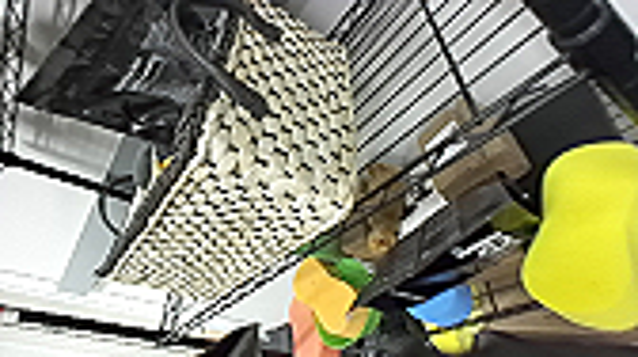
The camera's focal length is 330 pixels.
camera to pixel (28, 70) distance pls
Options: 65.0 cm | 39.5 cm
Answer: 65.0 cm
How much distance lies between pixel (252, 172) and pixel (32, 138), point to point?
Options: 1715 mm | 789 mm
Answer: 789 mm
